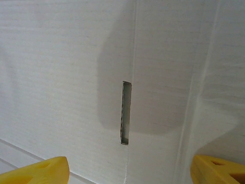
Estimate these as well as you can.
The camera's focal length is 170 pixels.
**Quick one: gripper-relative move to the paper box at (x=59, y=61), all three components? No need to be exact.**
5 centimetres to the left; 5 centimetres up; 5 centimetres forward.

